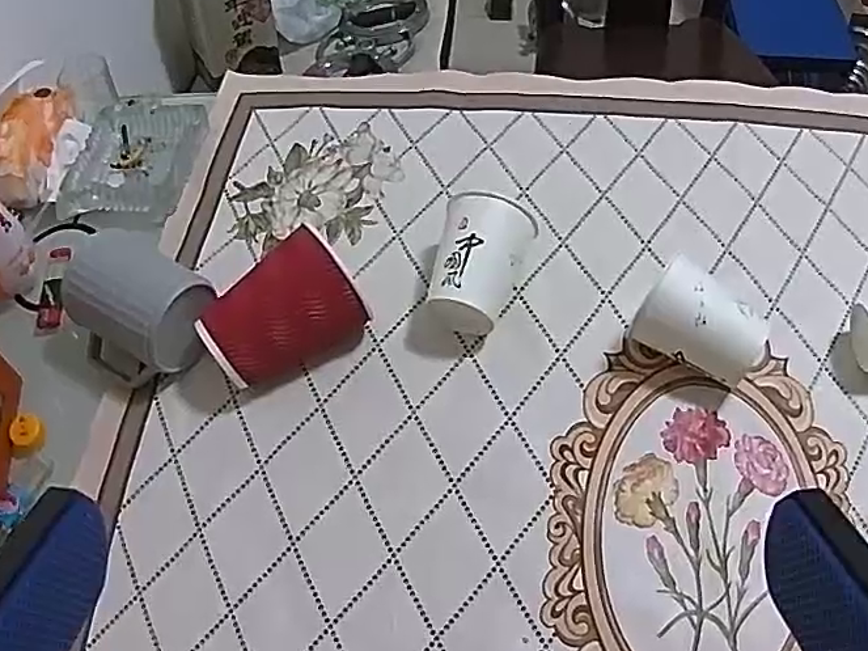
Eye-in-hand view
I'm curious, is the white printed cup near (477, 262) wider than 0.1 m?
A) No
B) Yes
A)
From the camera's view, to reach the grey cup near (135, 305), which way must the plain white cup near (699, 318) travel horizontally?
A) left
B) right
A)
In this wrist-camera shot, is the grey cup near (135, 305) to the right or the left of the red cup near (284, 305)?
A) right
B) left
B)
